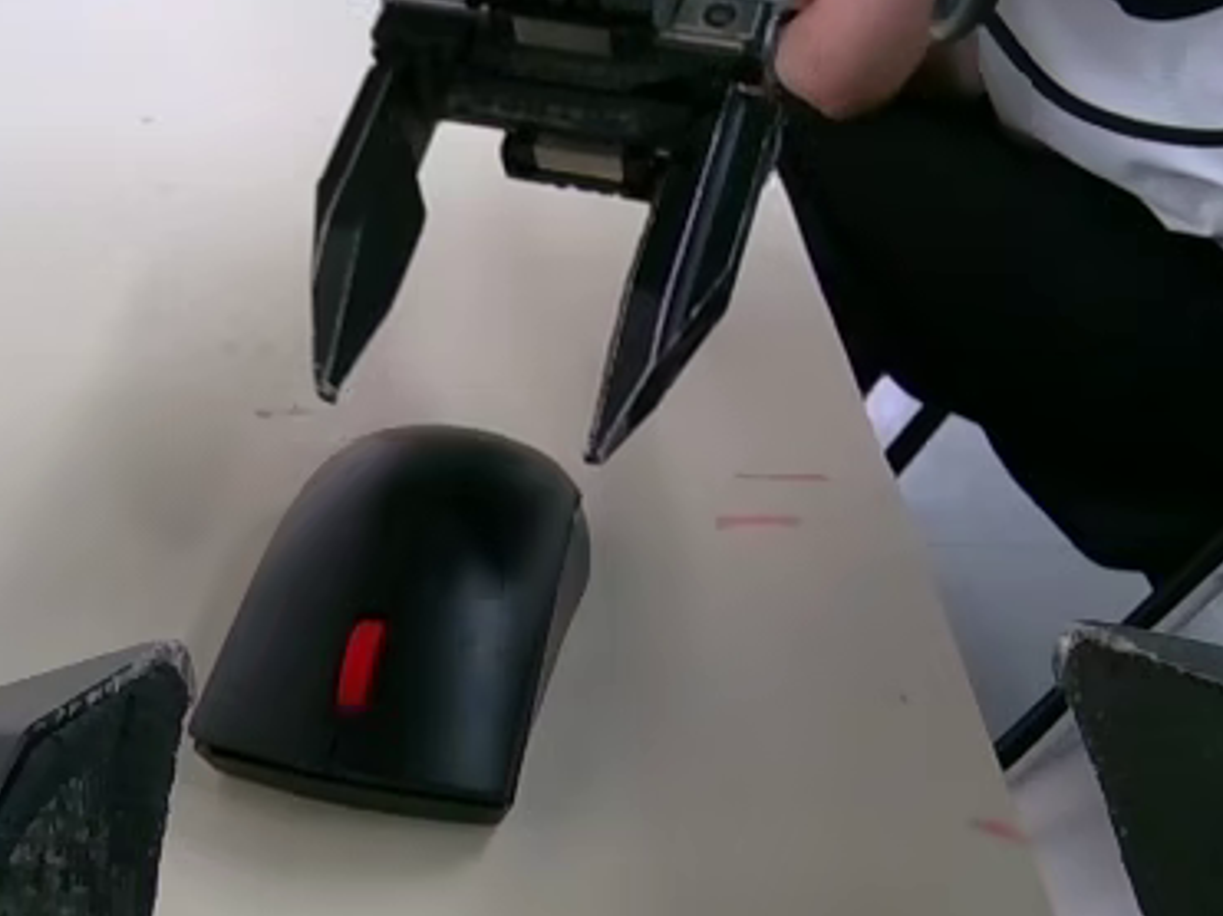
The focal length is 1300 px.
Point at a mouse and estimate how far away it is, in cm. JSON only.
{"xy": [397, 630], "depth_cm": 23.2}
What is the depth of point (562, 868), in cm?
22.3
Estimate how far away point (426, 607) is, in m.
0.23
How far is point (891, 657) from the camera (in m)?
0.27
